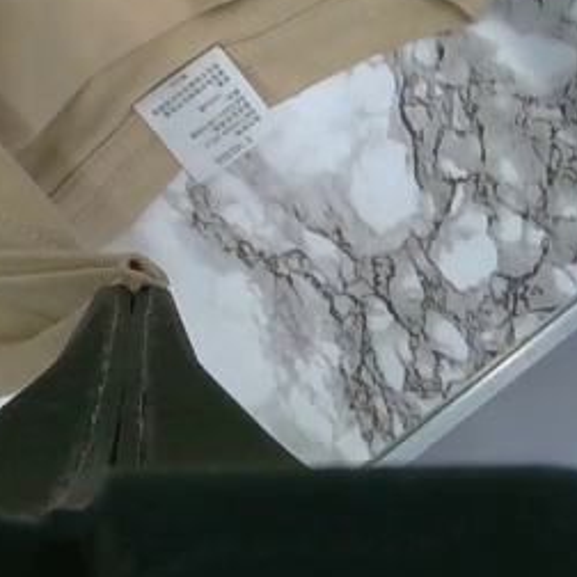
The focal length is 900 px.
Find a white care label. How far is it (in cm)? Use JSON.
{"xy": [207, 115], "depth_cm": 26.4}
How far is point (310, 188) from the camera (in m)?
0.292
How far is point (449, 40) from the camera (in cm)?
28.3
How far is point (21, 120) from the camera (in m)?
0.256
